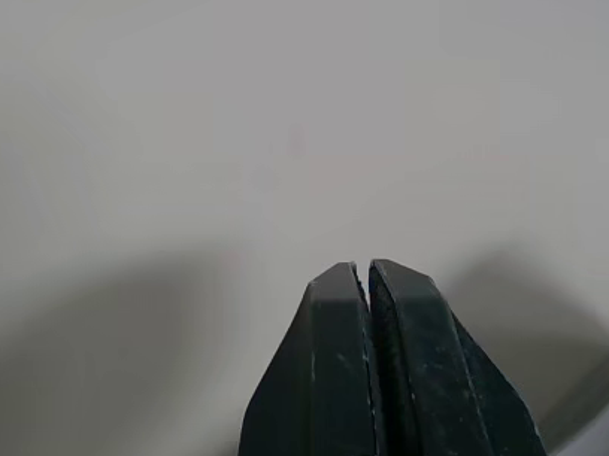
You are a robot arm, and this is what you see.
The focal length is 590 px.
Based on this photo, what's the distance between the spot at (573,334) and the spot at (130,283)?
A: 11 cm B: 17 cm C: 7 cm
A
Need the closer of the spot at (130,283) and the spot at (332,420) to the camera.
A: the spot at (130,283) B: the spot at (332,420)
B
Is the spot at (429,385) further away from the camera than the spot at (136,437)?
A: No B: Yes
A
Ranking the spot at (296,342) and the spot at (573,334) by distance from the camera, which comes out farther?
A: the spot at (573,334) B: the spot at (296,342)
A
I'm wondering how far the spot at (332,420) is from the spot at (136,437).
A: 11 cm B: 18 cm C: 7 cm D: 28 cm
C
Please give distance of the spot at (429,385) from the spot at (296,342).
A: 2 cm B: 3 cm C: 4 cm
A
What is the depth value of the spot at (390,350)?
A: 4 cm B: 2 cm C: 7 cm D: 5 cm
C
